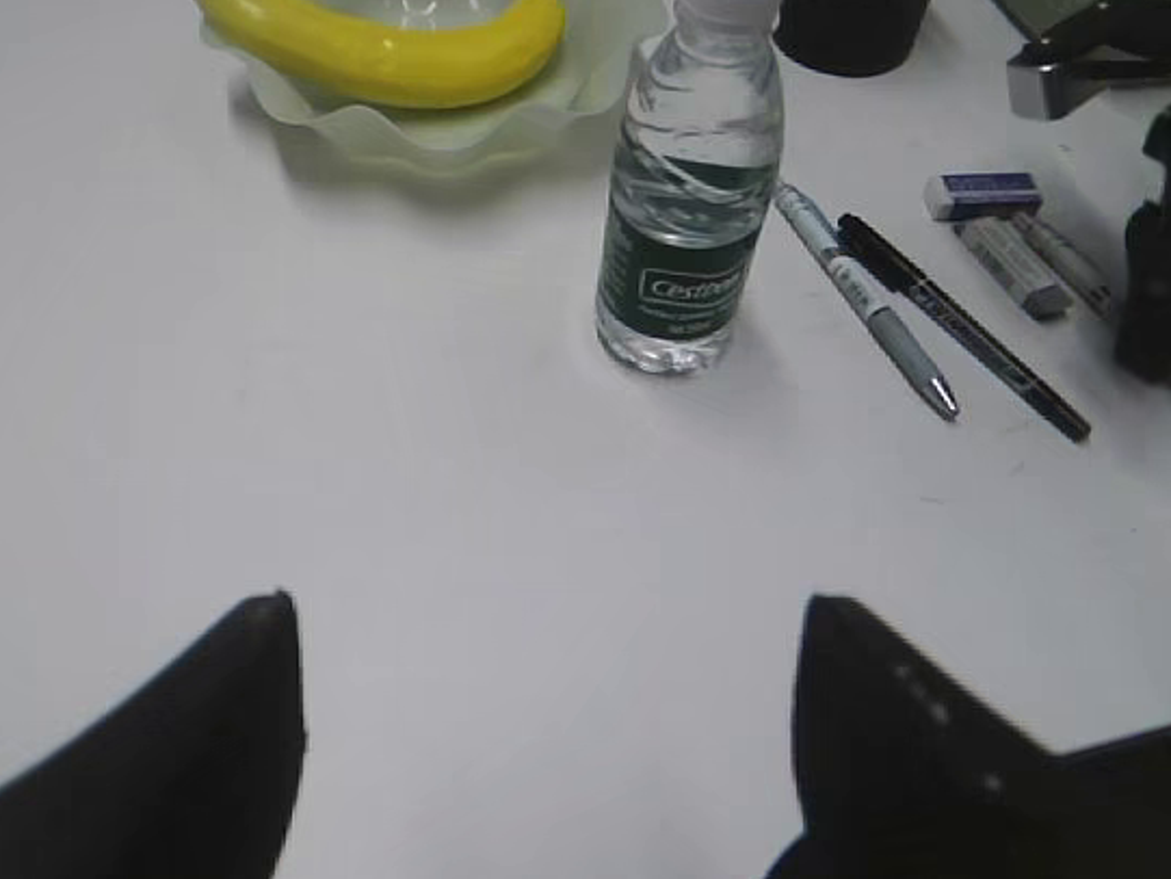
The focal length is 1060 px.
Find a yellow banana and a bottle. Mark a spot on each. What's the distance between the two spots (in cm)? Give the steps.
Yellow banana: at (360, 57), depth ~ 49.9 cm
Bottle: at (698, 159), depth ~ 35.2 cm
Gap in the image plane ~ 15.5 cm
Depth gap = 49.9 - 35.2 = 14.7 cm
Distance = sqrt(gap in the image plane**2 + depth gap**2) = sqrt(15.5**2 + 14.7**2) = 21.4 cm
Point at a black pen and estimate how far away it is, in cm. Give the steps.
Pixel: (899, 273)
Edges: (839, 222), (1087, 435)
Apparent size = sqrt((1087 - 839)**2 + (435 - 222)**2) = 327 px
True size ~ 13.7 cm
Depth = focal length * true size / apparent size = 1060 * 13.7 / 327 = 44.4 cm
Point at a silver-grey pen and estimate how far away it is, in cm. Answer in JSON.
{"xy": [797, 208], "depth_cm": 49.6}
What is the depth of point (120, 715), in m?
0.090
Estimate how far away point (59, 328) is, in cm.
44.6
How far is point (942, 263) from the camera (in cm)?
48.4
